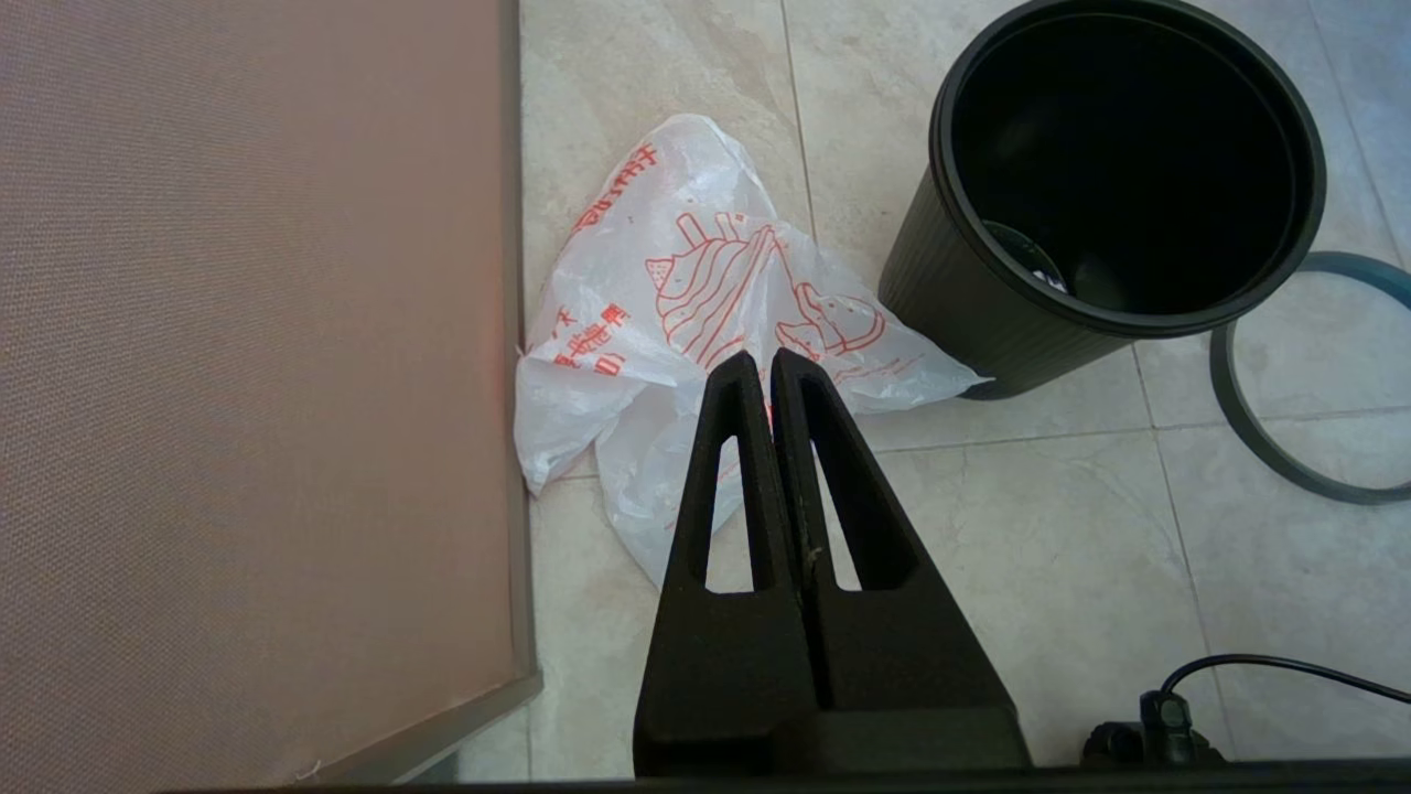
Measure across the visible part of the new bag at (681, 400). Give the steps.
Actual size ≈ 29.0 cm
Edge pixels: (601, 486), (826, 248)
Apparent size = √((826 - 601)² + (486 - 248)²) = 328 px
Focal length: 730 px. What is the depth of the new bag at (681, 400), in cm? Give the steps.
Distance = focal length × actual size / apparent size = 730 × 29.0 / 328 = 64.5 cm
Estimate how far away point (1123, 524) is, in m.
0.678
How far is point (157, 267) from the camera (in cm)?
26.7
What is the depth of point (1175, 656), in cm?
65.1
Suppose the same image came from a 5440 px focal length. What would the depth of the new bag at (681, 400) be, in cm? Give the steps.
Distance = focal length × actual size / apparent size = 5440 × 29.0 / 328 = 481.0 cm
